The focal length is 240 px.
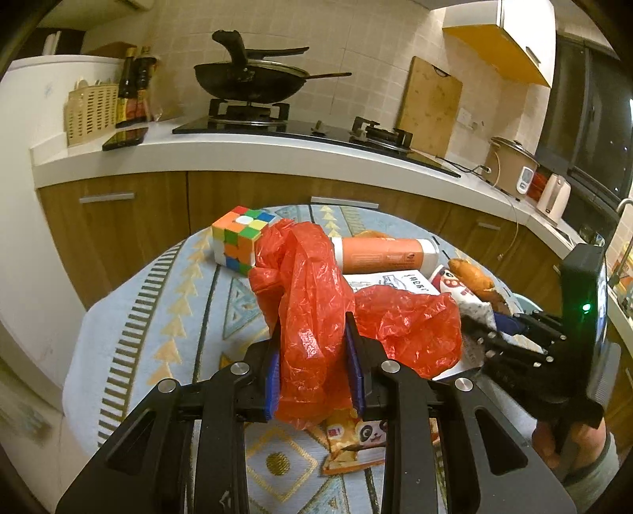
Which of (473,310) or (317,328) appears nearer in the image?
(317,328)

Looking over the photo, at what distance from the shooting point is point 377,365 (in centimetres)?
7.9

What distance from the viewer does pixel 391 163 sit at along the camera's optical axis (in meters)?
0.429

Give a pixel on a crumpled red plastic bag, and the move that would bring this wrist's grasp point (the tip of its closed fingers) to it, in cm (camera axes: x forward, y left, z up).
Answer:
(312, 300), offset (-2.4, 0.2, 1.8)

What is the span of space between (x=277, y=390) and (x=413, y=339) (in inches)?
3.07

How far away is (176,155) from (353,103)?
79.8cm

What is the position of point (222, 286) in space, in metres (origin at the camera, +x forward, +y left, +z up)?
(0.255, 0.105, -0.027)

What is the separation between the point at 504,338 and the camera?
15.6 centimetres

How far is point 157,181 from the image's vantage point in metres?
0.342

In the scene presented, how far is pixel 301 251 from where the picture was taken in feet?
0.384

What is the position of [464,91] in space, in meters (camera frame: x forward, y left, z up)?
(0.833, -0.748, 0.867)

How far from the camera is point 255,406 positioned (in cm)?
6.3

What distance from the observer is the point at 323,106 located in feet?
2.717

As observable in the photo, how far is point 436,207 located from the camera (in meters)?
0.530

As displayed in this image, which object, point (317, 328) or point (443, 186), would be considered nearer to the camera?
point (317, 328)

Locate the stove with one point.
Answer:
[253, 126]

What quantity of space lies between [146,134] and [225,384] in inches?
21.34

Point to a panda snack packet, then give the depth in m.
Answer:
(356, 439), 0.145 m

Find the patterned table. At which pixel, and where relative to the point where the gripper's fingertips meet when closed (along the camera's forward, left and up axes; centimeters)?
(166, 316), offset (7.7, 15.1, -2.0)

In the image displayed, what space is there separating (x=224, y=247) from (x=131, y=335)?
0.468ft

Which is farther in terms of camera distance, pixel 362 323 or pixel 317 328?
pixel 362 323
